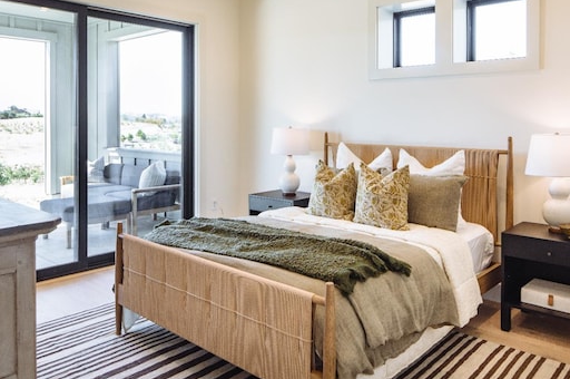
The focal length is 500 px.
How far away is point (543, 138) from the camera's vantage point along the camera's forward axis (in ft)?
10.0

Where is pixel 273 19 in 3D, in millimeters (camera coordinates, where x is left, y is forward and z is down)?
(119, 5152, -1758)

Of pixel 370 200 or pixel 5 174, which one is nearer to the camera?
pixel 370 200

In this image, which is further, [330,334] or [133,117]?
[133,117]

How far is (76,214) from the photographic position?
4.45 m

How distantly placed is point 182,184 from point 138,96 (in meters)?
1.00

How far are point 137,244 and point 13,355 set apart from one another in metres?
1.31

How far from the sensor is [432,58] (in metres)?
4.08

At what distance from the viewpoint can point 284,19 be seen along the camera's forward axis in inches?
199

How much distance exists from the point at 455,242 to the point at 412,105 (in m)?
1.43

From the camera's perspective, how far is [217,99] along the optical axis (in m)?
5.36

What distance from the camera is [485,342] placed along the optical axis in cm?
300

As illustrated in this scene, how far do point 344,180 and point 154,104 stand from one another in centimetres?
236

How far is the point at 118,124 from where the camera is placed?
4.71 meters

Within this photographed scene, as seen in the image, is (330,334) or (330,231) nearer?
(330,334)

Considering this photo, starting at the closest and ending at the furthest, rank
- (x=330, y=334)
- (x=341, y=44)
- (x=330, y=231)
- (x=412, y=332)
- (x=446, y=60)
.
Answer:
1. (x=330, y=334)
2. (x=412, y=332)
3. (x=330, y=231)
4. (x=446, y=60)
5. (x=341, y=44)

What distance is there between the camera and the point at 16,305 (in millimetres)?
1666

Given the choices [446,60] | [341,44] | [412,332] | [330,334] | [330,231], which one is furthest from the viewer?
[341,44]

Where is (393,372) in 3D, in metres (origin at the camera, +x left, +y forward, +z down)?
(-0.52, 2.34, 0.87)

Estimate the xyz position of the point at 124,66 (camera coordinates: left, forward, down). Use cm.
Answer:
(151, 473, -116)

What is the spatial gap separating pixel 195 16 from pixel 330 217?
274 centimetres

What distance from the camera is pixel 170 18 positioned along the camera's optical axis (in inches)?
191

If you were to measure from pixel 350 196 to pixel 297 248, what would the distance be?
1039 mm
